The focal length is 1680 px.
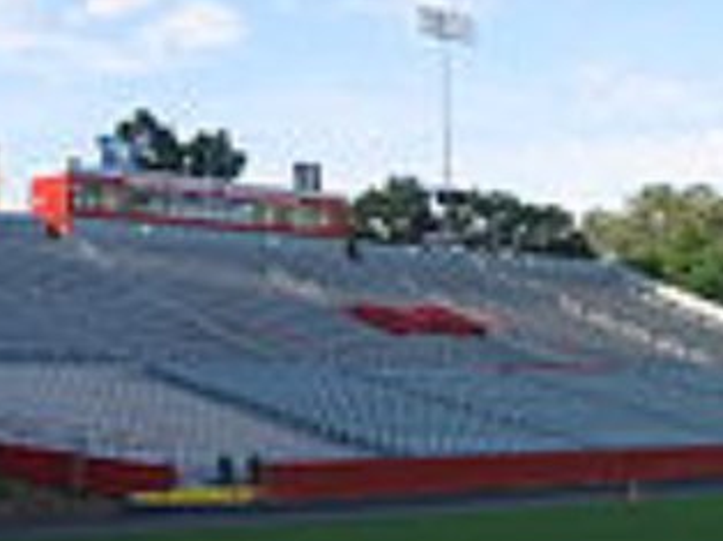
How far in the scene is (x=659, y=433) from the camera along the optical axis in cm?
6464

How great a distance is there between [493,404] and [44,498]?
25.3 metres

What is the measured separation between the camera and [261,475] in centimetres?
4790

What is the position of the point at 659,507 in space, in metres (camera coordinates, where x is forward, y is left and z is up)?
(41.30, -7.30, -5.81)

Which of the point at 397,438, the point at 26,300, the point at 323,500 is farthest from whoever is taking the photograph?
the point at 26,300

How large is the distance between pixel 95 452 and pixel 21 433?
2.56 m

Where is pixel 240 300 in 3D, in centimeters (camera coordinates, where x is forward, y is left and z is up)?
(7557, 546, -135)

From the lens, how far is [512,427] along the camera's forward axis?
201 ft

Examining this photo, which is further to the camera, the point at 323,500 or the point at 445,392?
the point at 445,392

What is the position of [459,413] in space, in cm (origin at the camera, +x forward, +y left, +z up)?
(6195, -360, -526)

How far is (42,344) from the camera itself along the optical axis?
6216 centimetres

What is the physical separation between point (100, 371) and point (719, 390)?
30273 mm

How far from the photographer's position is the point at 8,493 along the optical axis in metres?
42.9

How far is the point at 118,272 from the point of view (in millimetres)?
75640

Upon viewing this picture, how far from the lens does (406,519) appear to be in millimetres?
38122

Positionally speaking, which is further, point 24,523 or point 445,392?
point 445,392

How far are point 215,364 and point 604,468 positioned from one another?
15.8 meters

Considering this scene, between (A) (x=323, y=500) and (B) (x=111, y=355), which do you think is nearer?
(A) (x=323, y=500)

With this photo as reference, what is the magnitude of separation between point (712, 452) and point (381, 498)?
18.6 metres

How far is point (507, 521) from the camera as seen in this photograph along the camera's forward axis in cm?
3644

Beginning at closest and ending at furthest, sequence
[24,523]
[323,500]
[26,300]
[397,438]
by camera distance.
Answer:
[24,523] < [323,500] < [397,438] < [26,300]

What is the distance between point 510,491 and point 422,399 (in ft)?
42.1

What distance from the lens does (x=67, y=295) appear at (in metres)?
69.5
